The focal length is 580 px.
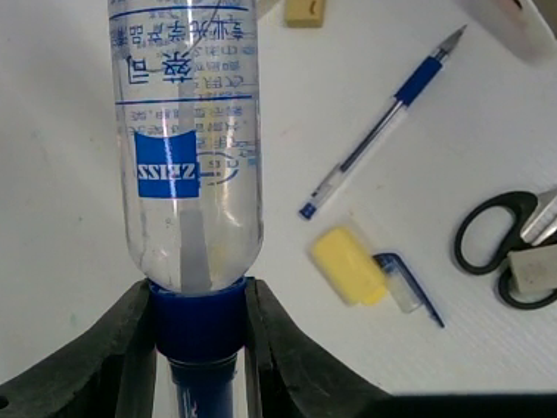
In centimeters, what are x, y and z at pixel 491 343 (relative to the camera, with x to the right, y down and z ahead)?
(10.7, 6.8, 30.4)

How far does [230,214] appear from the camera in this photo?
4.92 inches

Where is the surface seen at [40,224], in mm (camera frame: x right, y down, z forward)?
(-164, 11, 387)

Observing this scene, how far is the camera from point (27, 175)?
396 millimetres

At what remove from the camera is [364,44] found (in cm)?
34.6

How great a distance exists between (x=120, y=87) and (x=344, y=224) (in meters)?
0.226

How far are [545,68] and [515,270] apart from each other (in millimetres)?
110

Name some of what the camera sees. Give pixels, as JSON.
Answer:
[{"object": "clear tube", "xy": [183, 81]}]

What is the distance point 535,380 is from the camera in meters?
0.296

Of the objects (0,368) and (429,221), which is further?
(0,368)

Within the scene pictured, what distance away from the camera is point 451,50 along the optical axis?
0.330m

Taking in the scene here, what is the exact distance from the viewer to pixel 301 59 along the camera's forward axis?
0.355m

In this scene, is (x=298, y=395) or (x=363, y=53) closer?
(x=298, y=395)

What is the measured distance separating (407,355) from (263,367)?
24.1 cm

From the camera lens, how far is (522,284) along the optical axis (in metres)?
0.288

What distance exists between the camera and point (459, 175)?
1.053ft
